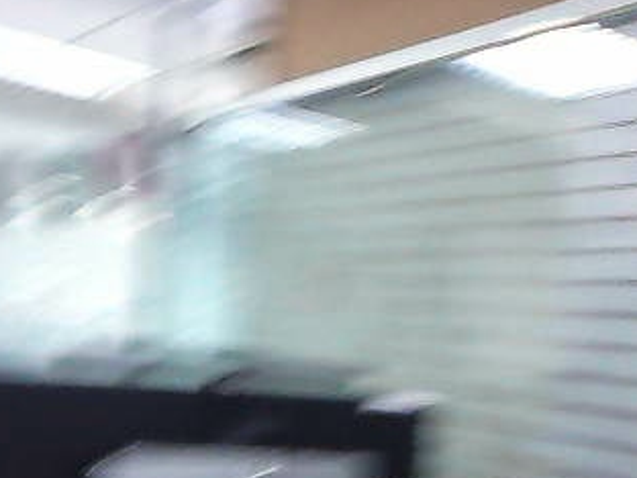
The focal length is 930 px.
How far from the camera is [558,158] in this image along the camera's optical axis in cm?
170.1

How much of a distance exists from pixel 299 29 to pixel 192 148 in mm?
598

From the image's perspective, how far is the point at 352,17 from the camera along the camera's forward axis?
2.156m

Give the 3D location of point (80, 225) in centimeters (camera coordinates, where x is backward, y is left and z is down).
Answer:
(-300.0, 77.5, -4.3)

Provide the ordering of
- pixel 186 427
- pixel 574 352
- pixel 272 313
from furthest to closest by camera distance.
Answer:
pixel 272 313 → pixel 574 352 → pixel 186 427

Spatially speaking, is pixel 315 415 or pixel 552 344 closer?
pixel 315 415

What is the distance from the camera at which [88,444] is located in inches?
39.15

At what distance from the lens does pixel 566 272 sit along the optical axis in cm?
165.6

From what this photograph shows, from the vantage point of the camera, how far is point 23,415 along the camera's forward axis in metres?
0.963

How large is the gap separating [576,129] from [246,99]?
1060mm

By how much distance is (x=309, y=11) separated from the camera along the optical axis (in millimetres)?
2297

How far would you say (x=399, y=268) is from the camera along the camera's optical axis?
6.583 feet

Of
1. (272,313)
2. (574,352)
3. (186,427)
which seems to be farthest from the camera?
(272,313)

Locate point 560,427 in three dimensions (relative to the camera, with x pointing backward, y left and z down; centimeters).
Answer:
(-162.1, -42.0, 32.9)

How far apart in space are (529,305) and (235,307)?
1.000 m

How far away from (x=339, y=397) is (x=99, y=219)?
2008 mm

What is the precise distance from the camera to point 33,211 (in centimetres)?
293.2

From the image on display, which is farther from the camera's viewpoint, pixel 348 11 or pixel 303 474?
pixel 348 11

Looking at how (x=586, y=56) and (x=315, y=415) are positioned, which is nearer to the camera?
(x=315, y=415)

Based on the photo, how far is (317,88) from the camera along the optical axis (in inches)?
88.04

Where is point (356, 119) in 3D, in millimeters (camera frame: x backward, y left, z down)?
(-2185, -88, -279)

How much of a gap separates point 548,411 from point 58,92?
2045 millimetres

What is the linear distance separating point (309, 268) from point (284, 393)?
1.118 metres
